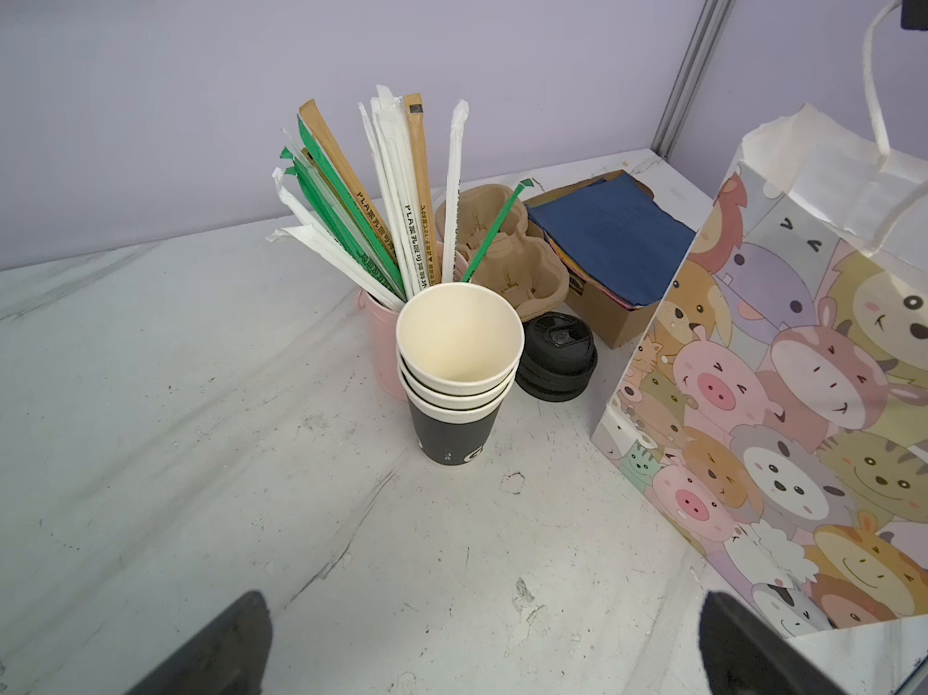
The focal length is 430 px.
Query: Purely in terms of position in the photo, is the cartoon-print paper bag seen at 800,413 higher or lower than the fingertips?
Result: higher
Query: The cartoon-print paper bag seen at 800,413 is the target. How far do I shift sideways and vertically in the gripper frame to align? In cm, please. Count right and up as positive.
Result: 17.7, -4.1
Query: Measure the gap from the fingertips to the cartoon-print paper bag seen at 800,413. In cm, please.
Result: 23.3
